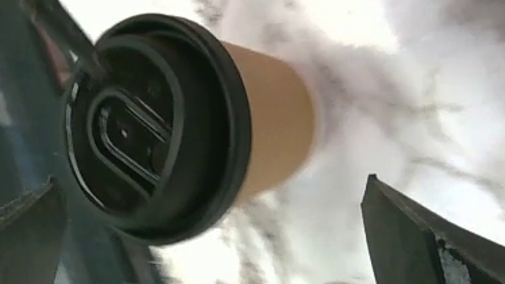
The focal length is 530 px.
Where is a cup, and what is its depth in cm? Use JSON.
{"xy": [193, 125], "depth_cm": 17.4}
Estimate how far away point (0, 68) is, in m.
0.424
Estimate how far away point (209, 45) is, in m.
0.185
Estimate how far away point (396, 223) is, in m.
0.123
